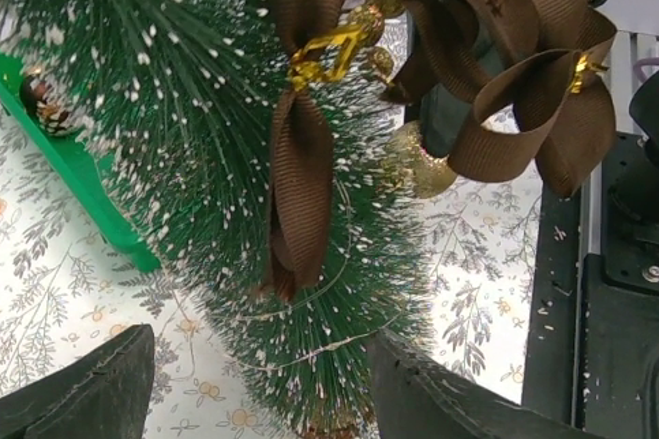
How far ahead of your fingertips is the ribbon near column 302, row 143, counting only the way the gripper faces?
25 millimeters
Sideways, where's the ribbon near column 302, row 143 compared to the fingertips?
right 11 millimeters
